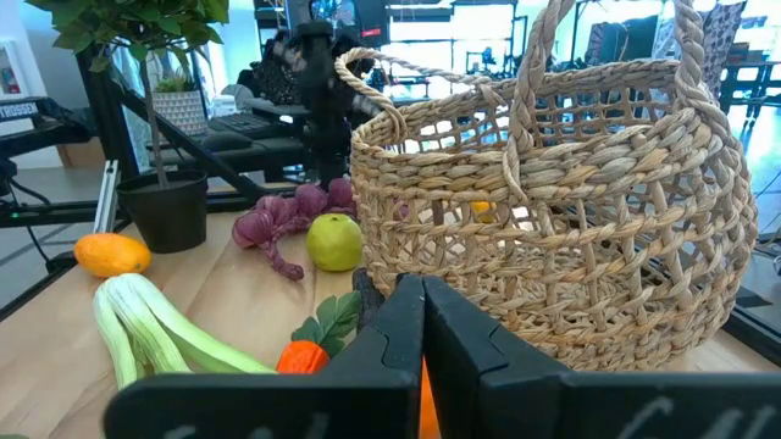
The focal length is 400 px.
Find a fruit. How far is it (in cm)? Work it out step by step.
Location: (334, 231)
Endpoints: (333, 214), (333, 271)
Size in pixels = 271 - 214 = 57 px
True size ≈ 7.3 cm
Depth = focal length × true size / size in pixels = 400 × 7.3 / 57 = 51.2 cm
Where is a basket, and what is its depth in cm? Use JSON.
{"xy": [563, 199], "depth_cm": 20.8}
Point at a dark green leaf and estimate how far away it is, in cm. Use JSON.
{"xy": [139, 50], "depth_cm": 48.2}
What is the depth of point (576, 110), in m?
0.41
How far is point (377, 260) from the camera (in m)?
0.29
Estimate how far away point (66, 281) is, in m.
0.49
